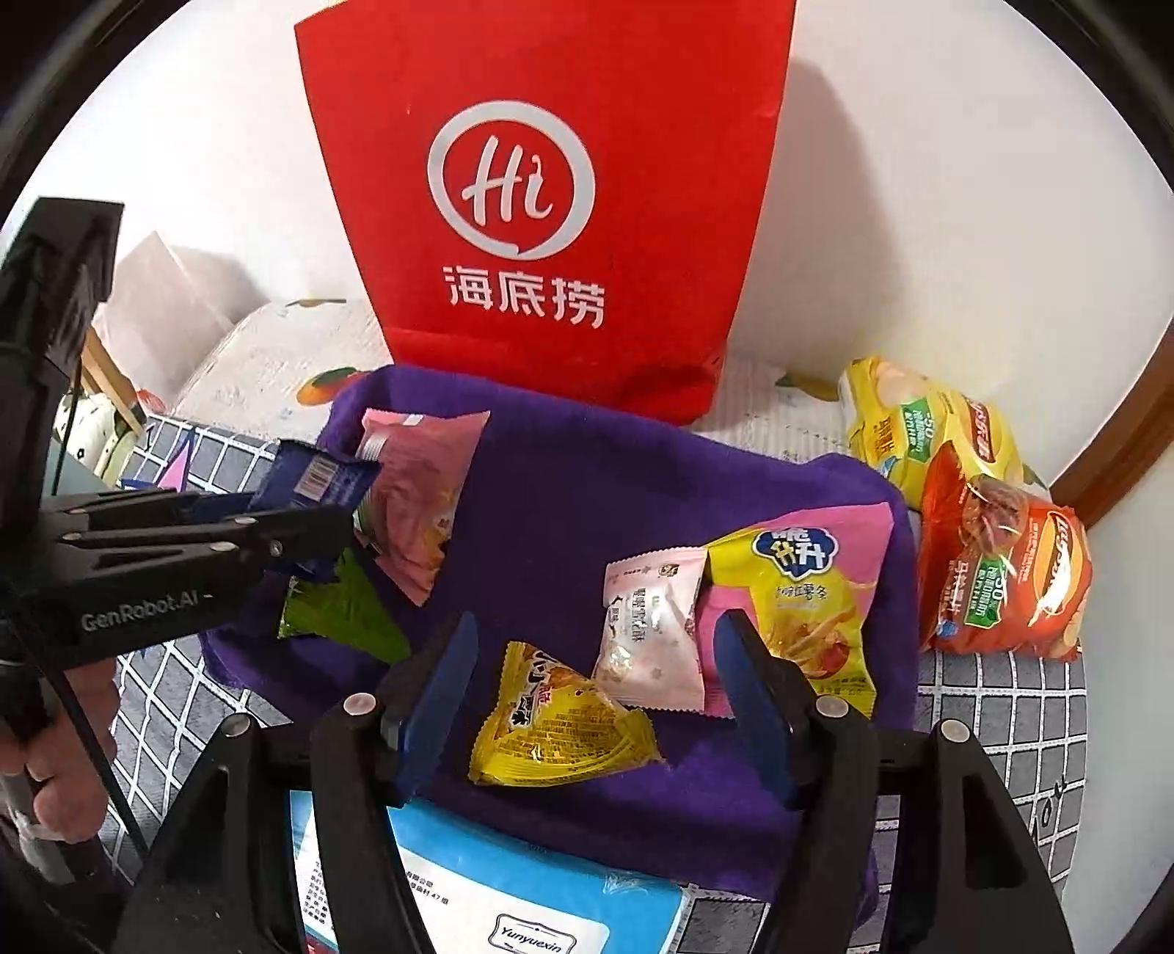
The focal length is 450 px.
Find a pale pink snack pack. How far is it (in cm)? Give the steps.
Pixel: (646, 664)
Edges: (604, 628), (694, 629)
Apparent span = √((694 - 604)² + (629 - 628)²) = 90 px
Actual span ≈ 4.0 cm
Distance from the camera = focal length × actual span / apparent span = 450 × 4.0 / 90 = 20.0 cm
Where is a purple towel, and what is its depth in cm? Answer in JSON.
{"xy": [572, 488], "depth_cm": 25.2}
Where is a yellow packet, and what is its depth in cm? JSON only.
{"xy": [552, 730], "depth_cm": 15.3}
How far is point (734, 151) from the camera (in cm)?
13.1
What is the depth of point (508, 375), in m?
0.271
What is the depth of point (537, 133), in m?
0.139
